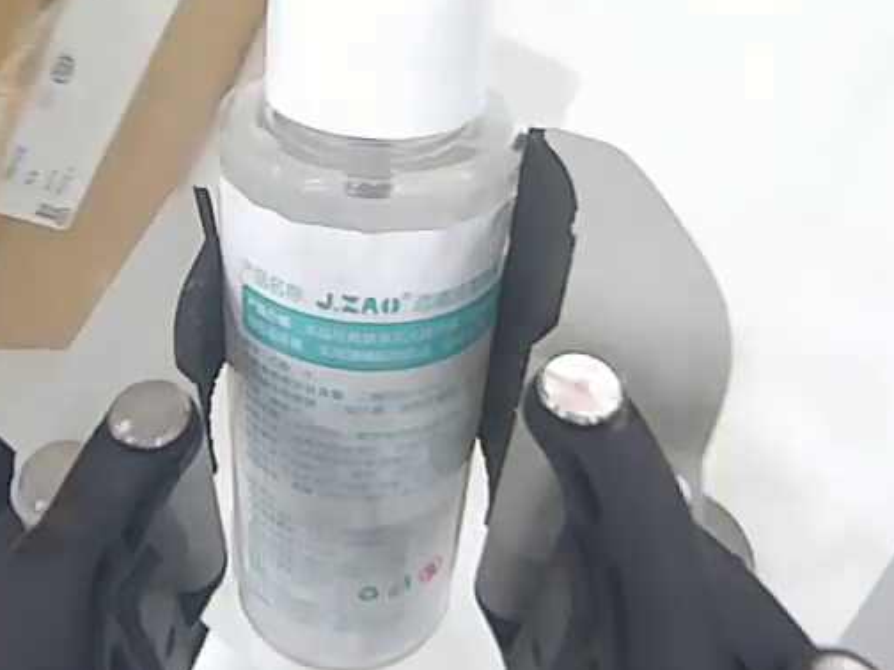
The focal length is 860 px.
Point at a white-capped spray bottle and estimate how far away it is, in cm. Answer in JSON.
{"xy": [369, 153], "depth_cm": 9.5}
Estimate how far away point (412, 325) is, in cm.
10.0
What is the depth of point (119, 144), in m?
0.351
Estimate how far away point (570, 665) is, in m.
0.072
